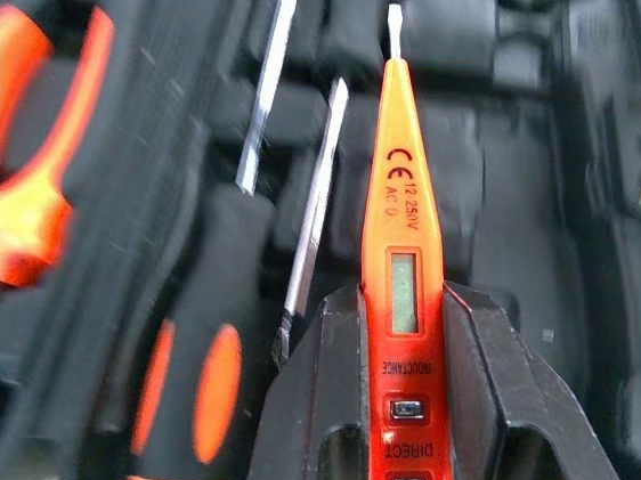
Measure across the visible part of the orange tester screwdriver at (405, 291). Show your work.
Real span ≈ 1.6 cm
Edges: (364, 293), (442, 291)
Span in the image = √((442 - 364)² + (293 - 291)²) = 78 px
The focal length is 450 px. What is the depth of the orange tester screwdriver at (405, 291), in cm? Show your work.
Distance from the camera = focal length × real span / span in the image = 450 × 1.6 / 78 = 9.2 cm
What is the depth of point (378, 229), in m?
0.09
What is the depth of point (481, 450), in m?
0.07
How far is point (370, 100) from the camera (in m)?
0.14
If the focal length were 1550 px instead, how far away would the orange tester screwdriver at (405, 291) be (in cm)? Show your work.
Distance from the camera = focal length × real span / span in the image = 1550 × 1.6 / 78 = 31.8 cm
